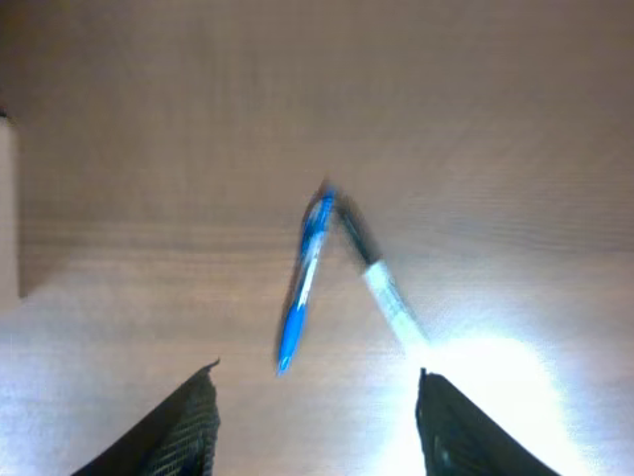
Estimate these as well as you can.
1. Which one is more distant from the lens: the spot at pixel (416, 312) or the spot at pixel (523, 452)? Use a full sentence.
Of the spot at pixel (416, 312) and the spot at pixel (523, 452), the one sitting further away is the spot at pixel (416, 312).
2. depth of the spot at pixel (315, 398)
(in centimetres) No need to be exact. Use a full sentence.
The distance from the camera to the spot at pixel (315, 398) is 34 cm.
3. Could you estimate how far the spot at pixel (453, 114) is from the camera? (in centimetres) No need to be exact. Use a full sentence.
The range from the camera to the spot at pixel (453, 114) is 31 cm.
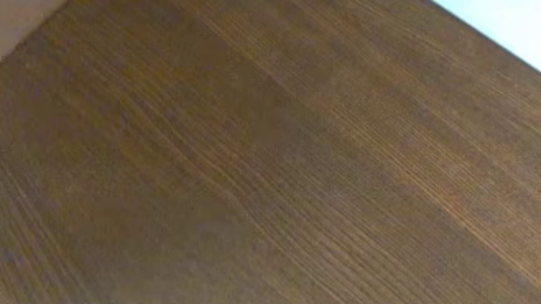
4. depth of the spot at pixel (64, 137)
(in centimetres) No need to be exact. Use a full sentence.
The distance from the camera to the spot at pixel (64, 137) is 50 cm.
5. Could you estimate how far the spot at pixel (189, 229) is from the camera? (in centimetres) No need to be exact. Use a full sentence.
The range from the camera to the spot at pixel (189, 229) is 44 cm.
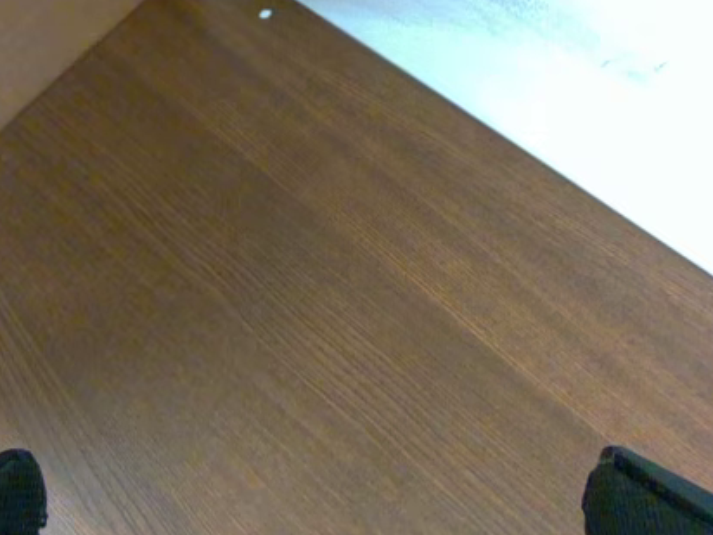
6. depth of the spot at pixel (125, 61)
(in centimetres) No need to be exact. Use a full sentence.
The distance from the camera to the spot at pixel (125, 61) is 51 cm.
7. Could you estimate how far the spot at pixel (206, 527) is from the camera? (in centimetres) No need to be exact. Use a full sentence.
The range from the camera to the spot at pixel (206, 527) is 38 cm.
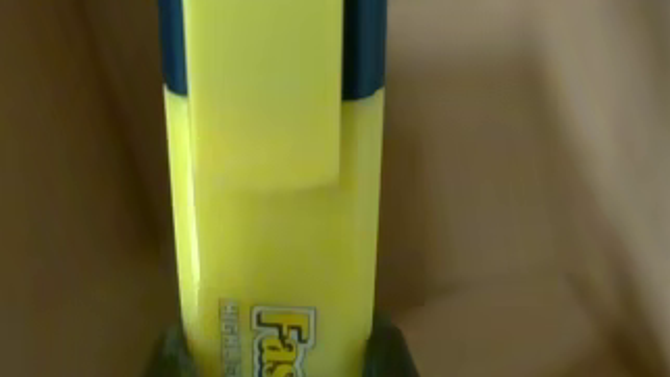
8. depth of the spot at pixel (248, 132)
(in centimetres) No need to be exact. Use a full sentence.
The distance from the camera to the spot at pixel (248, 132) is 6 cm.
9. Could you estimate how far the spot at pixel (658, 53) is from the camera? (in centimetres) No need to be exact. Use a full sentence.
The range from the camera to the spot at pixel (658, 53) is 20 cm.
